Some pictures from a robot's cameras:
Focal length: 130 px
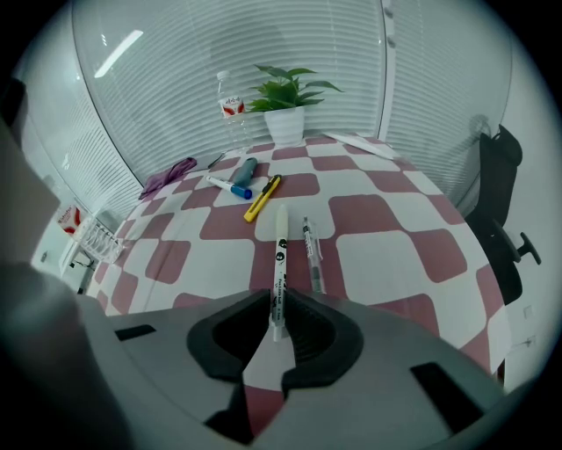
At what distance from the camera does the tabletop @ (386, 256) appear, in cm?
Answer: 11.0
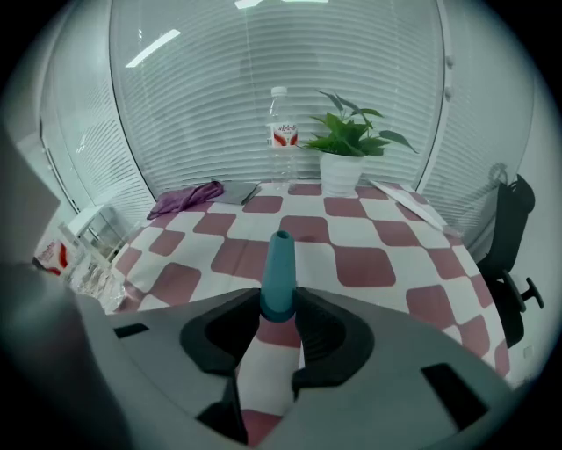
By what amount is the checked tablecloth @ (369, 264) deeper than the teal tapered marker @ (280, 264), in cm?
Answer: 4.4
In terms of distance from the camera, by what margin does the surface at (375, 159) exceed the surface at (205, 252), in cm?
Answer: 12.6
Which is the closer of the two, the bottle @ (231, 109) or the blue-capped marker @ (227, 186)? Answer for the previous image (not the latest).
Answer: blue-capped marker
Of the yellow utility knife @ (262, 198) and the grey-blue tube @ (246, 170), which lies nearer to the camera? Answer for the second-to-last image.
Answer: yellow utility knife
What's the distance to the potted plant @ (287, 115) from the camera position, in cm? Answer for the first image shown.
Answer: 25.3
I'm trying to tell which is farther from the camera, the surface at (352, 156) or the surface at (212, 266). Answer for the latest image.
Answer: surface at (352, 156)
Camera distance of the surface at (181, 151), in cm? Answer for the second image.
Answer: 36.7
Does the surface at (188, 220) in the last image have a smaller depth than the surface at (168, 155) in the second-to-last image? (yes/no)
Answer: yes
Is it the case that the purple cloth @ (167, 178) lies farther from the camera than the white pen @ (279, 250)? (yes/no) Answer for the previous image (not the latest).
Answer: yes
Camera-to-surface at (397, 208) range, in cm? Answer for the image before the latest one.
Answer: 14.4
